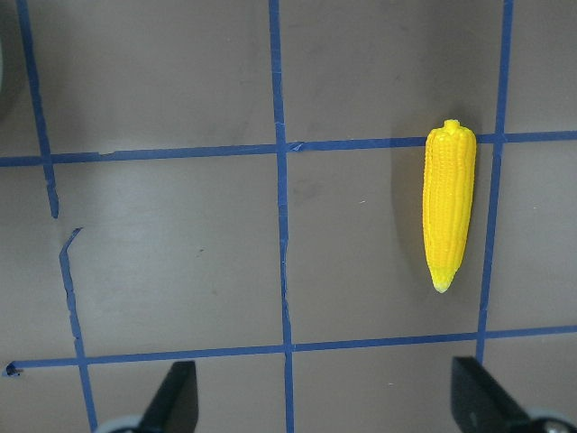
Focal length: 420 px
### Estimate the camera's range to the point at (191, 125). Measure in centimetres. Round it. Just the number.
44

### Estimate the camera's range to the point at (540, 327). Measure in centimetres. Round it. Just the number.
52

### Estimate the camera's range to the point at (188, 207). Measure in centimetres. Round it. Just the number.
46

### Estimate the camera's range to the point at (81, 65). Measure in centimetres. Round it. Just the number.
41

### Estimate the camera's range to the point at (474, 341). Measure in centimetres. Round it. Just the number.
52

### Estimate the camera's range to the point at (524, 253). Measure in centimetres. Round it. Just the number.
49

